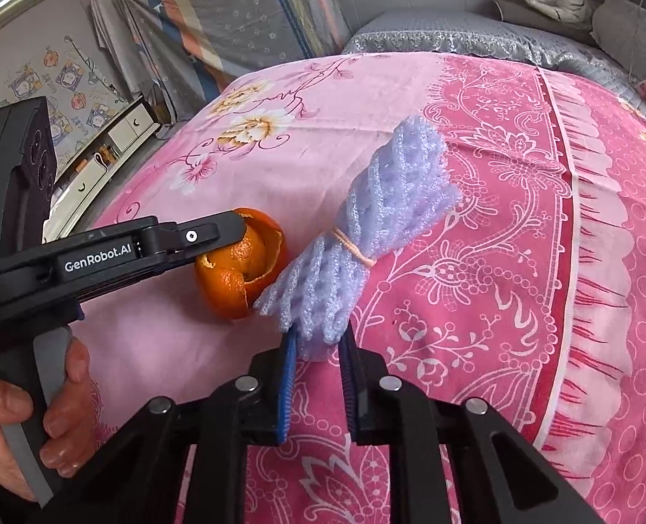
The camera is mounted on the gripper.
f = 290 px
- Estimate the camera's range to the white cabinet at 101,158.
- 1.846 metres or so.
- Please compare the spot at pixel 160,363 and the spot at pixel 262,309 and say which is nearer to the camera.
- That's the spot at pixel 262,309.
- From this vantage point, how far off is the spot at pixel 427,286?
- Approximately 0.136 metres.
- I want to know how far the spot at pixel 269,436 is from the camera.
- About 0.064 metres from the camera.
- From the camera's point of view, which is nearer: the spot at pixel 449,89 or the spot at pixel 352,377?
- It looks like the spot at pixel 352,377 is nearer.
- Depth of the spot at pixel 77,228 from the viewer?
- Around 1.731 metres.
